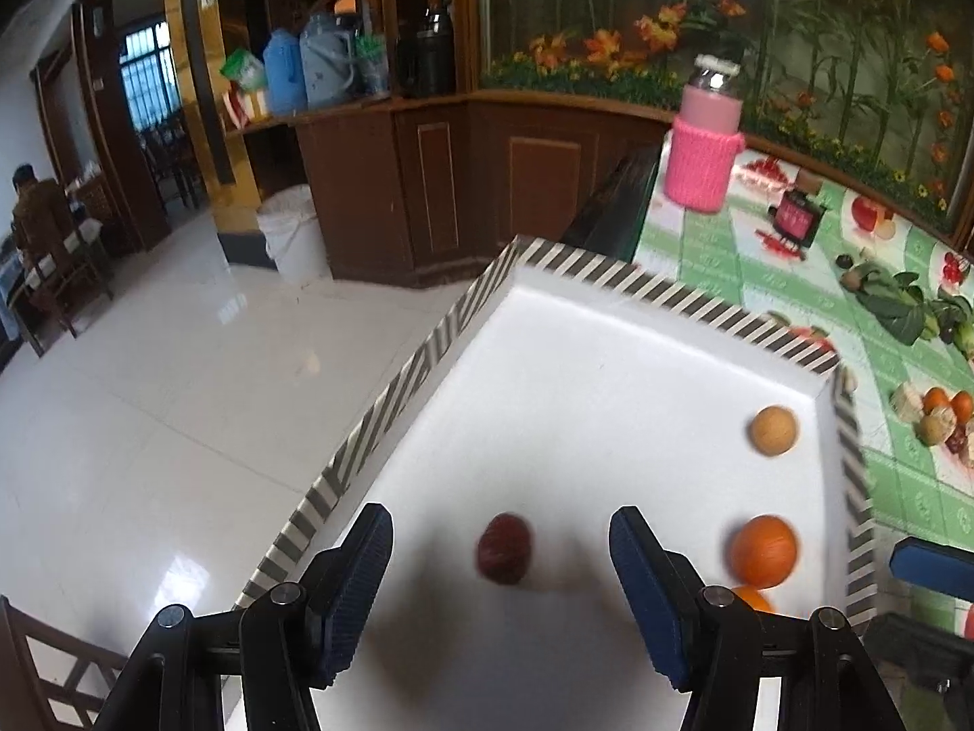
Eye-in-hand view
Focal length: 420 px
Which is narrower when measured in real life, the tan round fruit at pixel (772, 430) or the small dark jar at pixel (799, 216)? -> The tan round fruit
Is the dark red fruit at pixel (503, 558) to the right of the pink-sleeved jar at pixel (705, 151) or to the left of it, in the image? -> Left
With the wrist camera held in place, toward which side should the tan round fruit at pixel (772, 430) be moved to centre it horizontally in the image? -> Left
